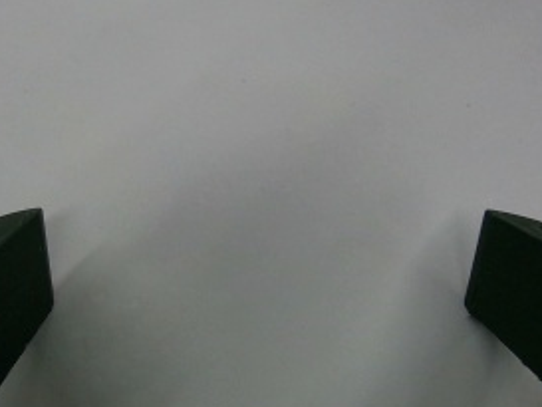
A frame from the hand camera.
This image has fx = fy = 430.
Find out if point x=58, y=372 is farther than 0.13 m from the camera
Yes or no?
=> No
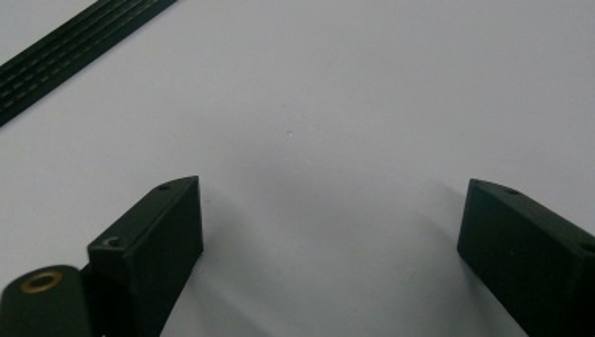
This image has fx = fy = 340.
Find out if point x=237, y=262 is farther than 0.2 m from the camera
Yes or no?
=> No
